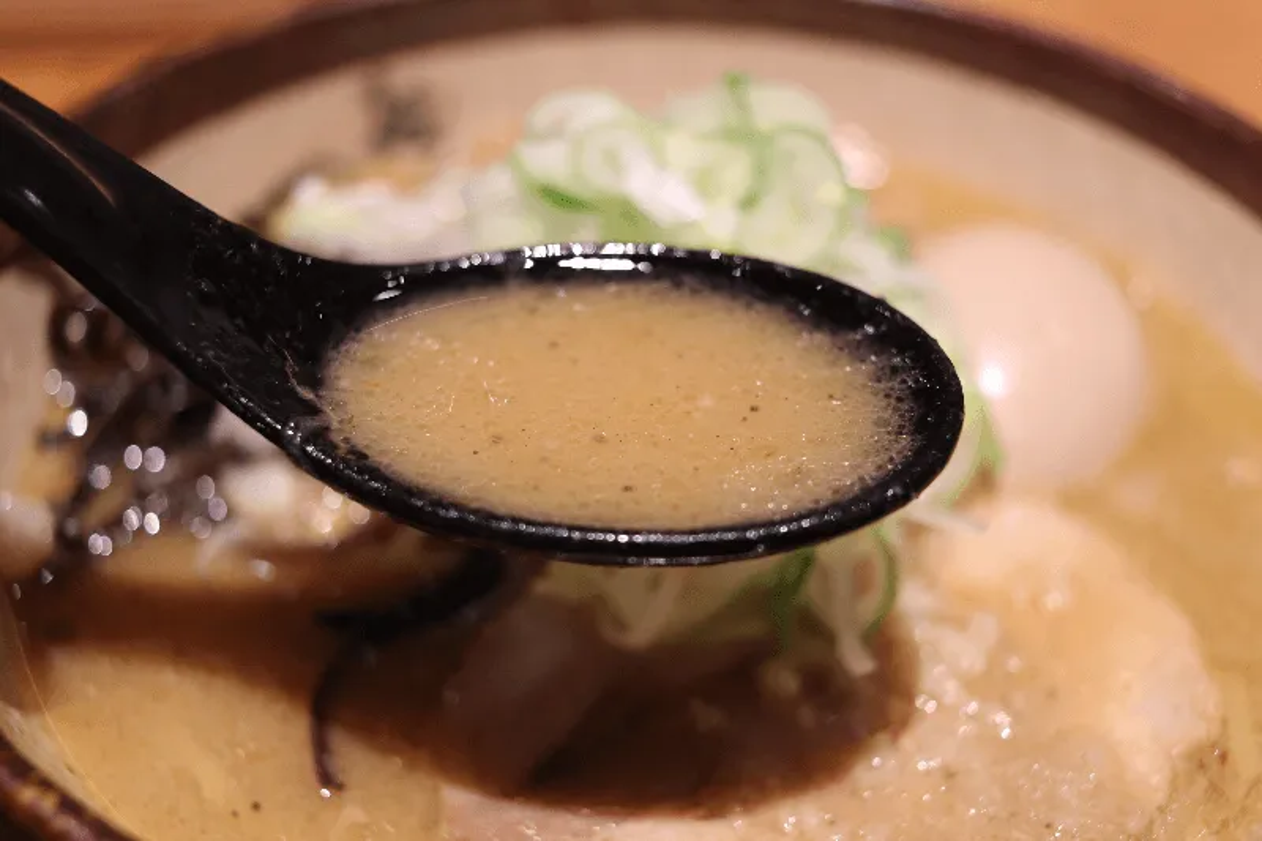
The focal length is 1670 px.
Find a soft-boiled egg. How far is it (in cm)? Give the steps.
Pixel: (1045, 349)
Endpoints: (981, 226), (1101, 466)
Apparent size = sqrt((1101 - 981)^2 + (466 - 226)^2) = 268 px
Physical size: about 4.5 cm
Distance from the camera = focal length * physical size / apparent size = 1670 * 4.5 / 268 = 28.0 cm
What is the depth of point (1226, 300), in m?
0.288
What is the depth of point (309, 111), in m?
0.305
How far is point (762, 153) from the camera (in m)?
0.265
